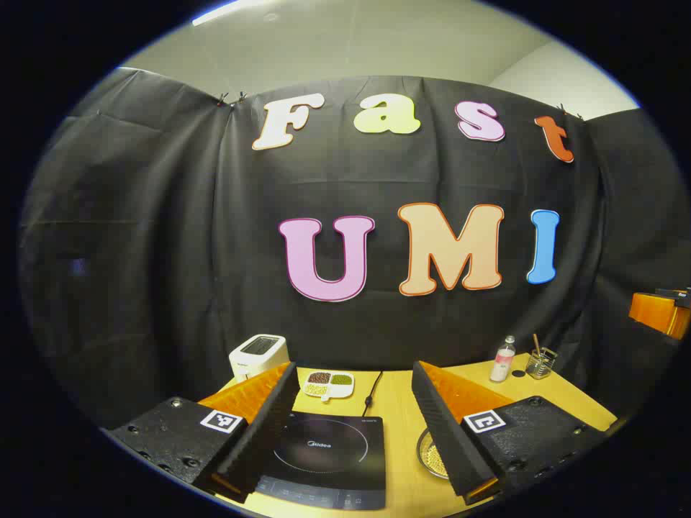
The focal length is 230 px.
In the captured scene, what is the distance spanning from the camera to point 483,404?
7.2 centimetres

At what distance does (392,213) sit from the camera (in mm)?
646

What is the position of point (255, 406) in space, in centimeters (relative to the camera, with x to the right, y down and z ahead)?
(-4.4, 7.9, 8.1)

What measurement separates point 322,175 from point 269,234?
27.7 cm

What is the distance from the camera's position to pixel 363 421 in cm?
40.4

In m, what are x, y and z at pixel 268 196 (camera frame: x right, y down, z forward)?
(-0.260, -0.236, 0.712)

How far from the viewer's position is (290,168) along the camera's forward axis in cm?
69.0

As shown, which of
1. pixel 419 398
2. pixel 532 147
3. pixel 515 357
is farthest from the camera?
pixel 515 357

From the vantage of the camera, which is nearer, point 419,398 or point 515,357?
point 419,398

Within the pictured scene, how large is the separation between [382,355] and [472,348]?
12.50 inches

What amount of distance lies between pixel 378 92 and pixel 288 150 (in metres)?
0.42

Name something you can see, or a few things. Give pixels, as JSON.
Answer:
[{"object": "induction cooktop", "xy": [327, 454]}]

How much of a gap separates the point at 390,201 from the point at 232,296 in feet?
2.10

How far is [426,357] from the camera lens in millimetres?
667

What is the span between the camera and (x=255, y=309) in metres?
0.74

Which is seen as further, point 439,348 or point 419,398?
point 439,348

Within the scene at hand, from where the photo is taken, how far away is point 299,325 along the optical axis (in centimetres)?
72.0

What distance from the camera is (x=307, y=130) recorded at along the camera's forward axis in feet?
2.21
